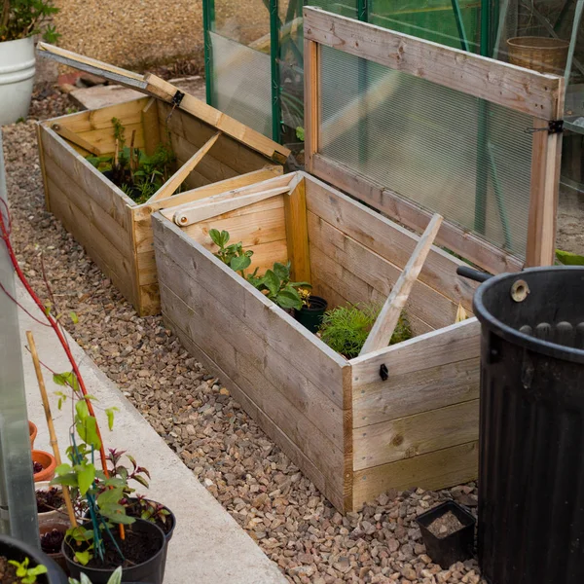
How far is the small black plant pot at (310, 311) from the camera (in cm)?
444.5
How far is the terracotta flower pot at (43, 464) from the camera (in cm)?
332.6
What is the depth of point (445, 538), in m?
3.09
